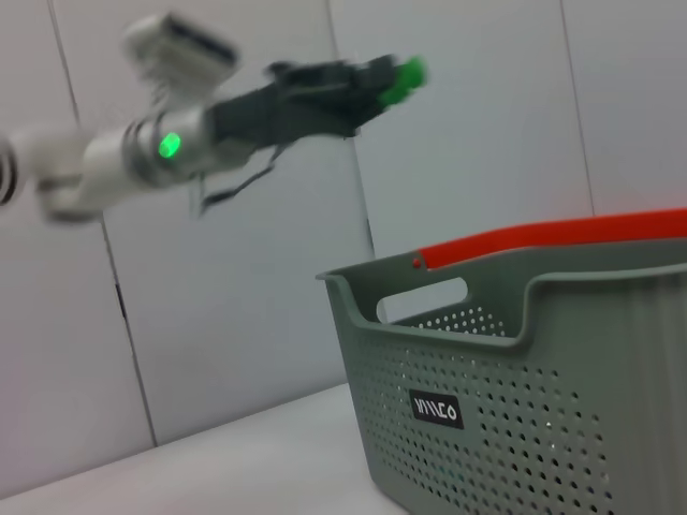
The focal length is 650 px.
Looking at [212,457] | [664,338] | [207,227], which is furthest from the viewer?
[207,227]

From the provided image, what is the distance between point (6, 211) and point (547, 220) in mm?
634

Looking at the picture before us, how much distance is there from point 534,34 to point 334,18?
376 millimetres

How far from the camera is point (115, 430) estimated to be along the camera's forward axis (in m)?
0.85

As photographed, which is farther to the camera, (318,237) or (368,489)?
(318,237)

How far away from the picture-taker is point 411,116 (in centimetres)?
83.6

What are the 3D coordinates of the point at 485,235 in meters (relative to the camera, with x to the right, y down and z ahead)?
(0.141, -0.025, 0.678)

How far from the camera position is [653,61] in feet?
1.78

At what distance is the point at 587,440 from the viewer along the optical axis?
0.33 metres

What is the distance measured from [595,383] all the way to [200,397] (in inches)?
26.24

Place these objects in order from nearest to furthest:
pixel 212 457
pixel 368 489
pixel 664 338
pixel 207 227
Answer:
pixel 664 338, pixel 368 489, pixel 212 457, pixel 207 227

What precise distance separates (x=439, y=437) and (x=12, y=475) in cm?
60.9

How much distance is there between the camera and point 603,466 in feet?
1.08

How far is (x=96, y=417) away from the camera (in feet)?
2.76

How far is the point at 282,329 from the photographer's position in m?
0.93

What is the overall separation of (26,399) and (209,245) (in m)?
0.29

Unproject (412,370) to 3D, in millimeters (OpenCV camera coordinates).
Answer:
(44, 78, 455)

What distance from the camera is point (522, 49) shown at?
26.24 inches

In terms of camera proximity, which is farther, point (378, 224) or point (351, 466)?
point (378, 224)

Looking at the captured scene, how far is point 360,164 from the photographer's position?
0.96 m

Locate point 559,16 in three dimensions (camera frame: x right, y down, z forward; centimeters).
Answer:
(19.7, -22.9, 61.9)

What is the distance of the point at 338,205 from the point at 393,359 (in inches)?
20.09

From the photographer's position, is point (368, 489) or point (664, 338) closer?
point (664, 338)
